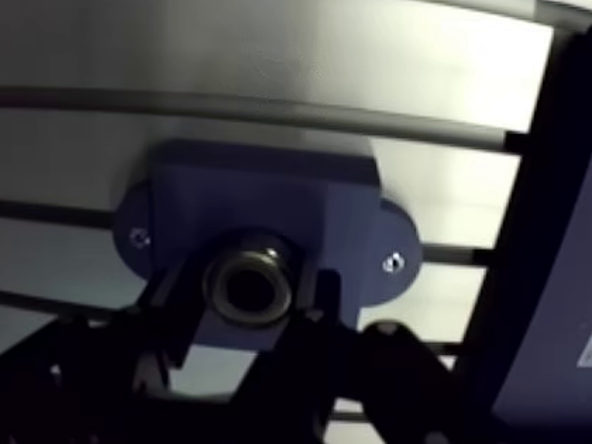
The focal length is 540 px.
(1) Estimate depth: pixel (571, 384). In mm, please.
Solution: 232 mm
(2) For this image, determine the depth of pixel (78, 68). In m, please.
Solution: 0.179 m
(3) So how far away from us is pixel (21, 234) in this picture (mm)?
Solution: 216 mm
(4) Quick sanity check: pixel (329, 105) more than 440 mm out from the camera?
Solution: No
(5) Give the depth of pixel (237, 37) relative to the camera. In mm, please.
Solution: 172 mm
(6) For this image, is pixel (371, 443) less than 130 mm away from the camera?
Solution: No
